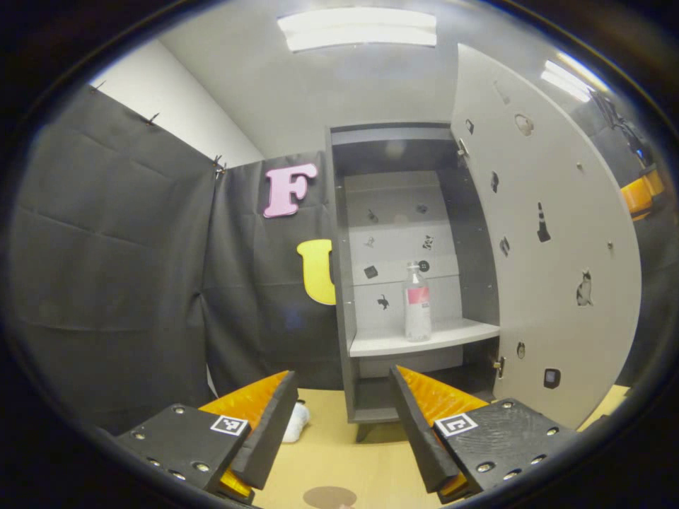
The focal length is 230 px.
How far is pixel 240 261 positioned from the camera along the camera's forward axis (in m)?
1.081

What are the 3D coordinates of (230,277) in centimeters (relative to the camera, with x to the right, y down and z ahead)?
(-55.6, 13.2, 105.7)

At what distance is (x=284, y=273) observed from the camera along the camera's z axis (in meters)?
1.039

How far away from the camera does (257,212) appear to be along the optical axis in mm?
1164

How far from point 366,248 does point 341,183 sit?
275mm

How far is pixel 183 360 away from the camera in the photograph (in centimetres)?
75.8

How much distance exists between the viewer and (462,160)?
0.535m

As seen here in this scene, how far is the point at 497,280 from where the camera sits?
1.460ft

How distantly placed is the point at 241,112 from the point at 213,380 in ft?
9.493

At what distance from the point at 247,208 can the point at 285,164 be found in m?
0.390

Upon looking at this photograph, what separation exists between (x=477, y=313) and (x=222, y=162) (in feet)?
5.877

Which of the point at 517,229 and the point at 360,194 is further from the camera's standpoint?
the point at 360,194

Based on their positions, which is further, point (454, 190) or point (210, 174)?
point (210, 174)

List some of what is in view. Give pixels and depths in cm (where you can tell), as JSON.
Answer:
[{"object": "grey cabinet", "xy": [345, 283]}, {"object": "brown round coaster", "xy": [329, 497]}, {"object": "white shelf", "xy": [437, 341], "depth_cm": 45.5}, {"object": "clear bottle", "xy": [415, 303]}]

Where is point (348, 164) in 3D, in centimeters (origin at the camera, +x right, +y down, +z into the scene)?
(3.1, -37.1, 75.9)

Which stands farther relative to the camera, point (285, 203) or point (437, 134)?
point (285, 203)

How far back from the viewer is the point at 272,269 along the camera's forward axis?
1053 millimetres

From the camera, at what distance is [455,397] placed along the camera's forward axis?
0.086 m
